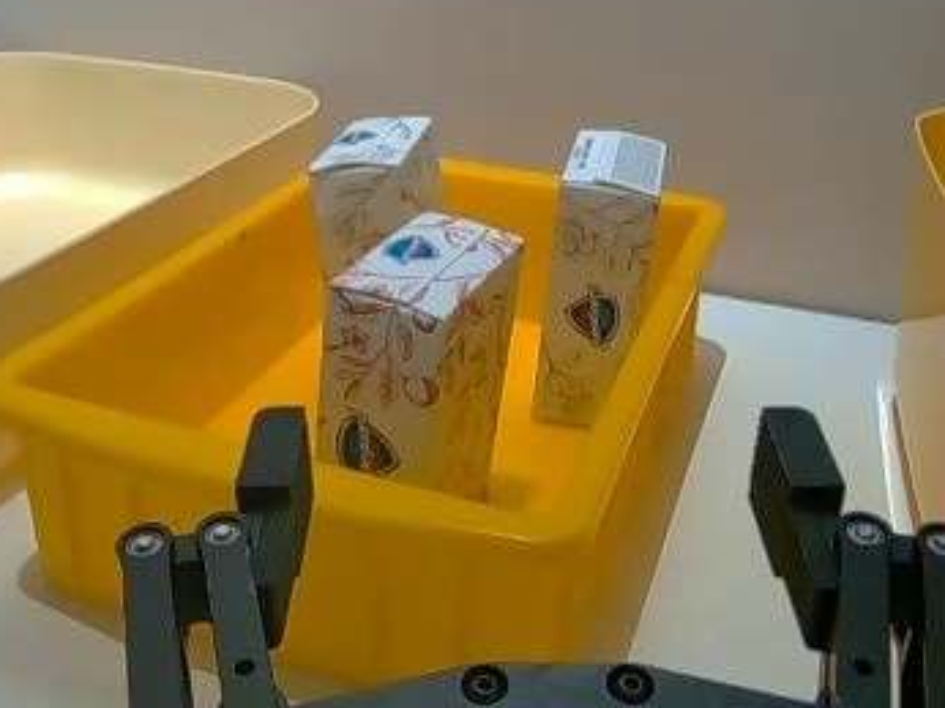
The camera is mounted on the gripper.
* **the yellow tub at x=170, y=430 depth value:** 28 cm.
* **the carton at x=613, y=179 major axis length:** 11 cm.
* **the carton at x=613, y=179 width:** 3 cm.
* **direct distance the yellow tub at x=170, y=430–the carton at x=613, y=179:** 17 cm.
